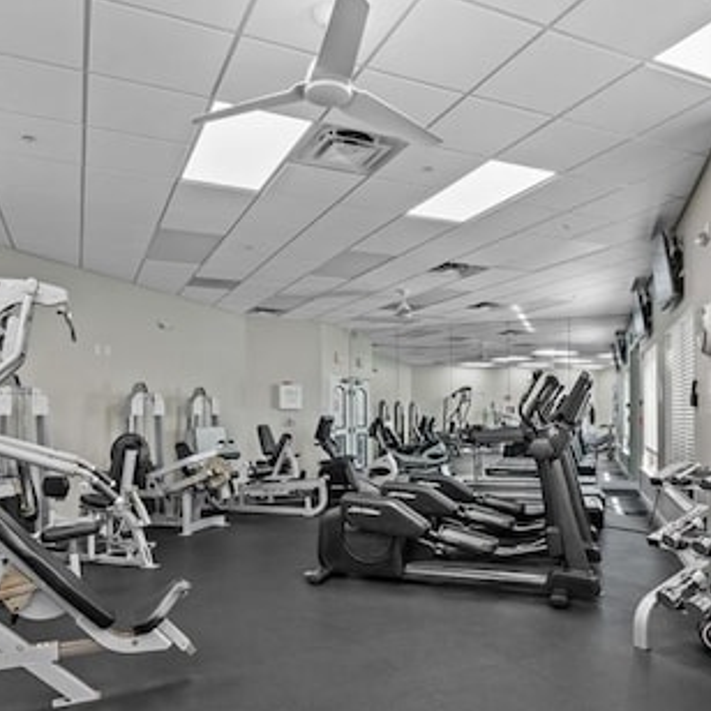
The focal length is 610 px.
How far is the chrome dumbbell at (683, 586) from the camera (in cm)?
293.2
